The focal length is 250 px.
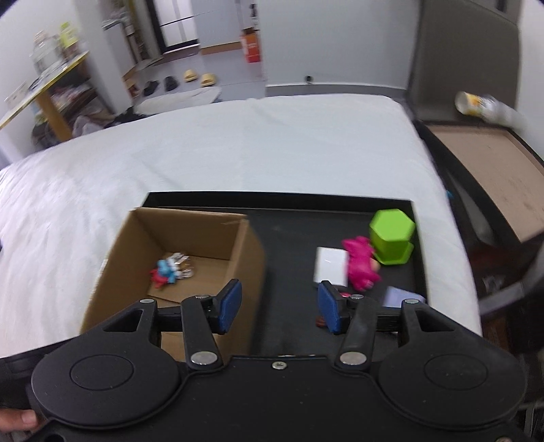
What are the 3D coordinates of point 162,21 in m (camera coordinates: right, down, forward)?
(-1.421, -2.474, 2.092)

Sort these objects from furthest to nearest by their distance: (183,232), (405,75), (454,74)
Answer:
(405,75) > (454,74) > (183,232)

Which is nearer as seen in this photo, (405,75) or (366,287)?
(366,287)

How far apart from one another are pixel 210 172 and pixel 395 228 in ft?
1.059

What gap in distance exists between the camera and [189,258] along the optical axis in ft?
1.017

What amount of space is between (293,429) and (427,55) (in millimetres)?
749

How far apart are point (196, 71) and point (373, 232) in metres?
2.248

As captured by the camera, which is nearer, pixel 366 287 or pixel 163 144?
pixel 366 287

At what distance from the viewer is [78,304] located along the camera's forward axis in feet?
0.987

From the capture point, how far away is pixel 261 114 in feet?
1.734

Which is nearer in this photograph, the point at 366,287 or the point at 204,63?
the point at 366,287

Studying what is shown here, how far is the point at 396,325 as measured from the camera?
0.084 meters

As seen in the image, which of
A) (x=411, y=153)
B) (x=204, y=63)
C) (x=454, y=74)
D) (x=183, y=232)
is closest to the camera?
(x=183, y=232)

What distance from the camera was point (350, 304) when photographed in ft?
0.307

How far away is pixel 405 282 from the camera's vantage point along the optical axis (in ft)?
0.950

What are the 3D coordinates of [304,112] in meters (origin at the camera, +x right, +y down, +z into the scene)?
(0.056, -0.247, 0.517)

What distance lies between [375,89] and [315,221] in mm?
1434

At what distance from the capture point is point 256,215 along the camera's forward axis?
1.212 ft

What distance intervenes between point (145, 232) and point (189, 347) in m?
0.276

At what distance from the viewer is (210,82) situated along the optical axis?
5.287 feet

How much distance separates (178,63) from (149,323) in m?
2.850

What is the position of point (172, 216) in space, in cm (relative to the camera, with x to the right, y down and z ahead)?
(-11.7, -1.0, 26.3)

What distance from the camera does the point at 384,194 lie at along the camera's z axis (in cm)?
37.3
